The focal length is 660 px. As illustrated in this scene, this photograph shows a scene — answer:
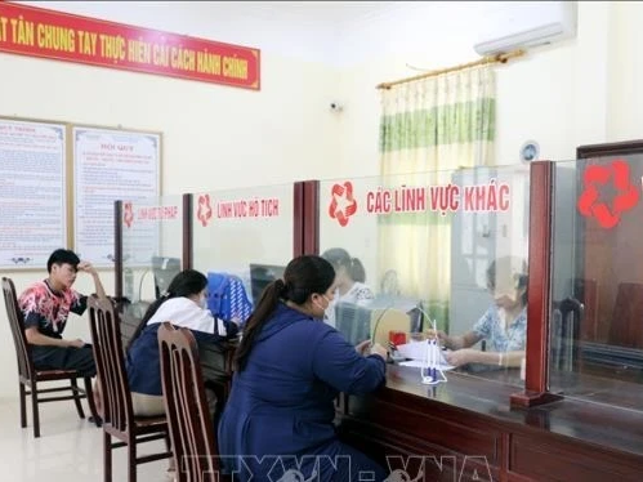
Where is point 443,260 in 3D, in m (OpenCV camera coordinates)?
(0.50, 0.08, 2.66)

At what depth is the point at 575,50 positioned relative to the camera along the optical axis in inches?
155

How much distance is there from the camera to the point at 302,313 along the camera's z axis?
78.1 inches

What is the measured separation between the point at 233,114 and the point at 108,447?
312 cm

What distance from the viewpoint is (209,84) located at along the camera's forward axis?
200 inches

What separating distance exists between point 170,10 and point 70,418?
9.65 feet

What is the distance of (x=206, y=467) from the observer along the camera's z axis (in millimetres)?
1913

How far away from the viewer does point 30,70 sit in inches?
172

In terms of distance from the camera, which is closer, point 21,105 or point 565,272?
point 565,272

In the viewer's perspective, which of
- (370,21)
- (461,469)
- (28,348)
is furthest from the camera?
(370,21)

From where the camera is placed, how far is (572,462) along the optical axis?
149 centimetres

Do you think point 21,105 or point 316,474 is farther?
point 21,105

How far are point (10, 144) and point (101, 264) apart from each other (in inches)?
39.0

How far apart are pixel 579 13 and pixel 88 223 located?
3.48 meters

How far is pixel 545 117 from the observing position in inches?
163

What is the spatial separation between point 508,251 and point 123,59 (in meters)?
3.42

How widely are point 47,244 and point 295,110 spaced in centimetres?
225

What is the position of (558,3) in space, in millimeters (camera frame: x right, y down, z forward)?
(1405, -1408, 3843)

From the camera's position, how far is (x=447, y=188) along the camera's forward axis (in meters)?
2.09

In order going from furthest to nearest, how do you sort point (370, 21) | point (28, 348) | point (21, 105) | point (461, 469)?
point (370, 21)
point (21, 105)
point (28, 348)
point (461, 469)

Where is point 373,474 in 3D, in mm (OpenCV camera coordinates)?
(150, 681, 1905)

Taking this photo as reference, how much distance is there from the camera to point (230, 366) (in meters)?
2.61
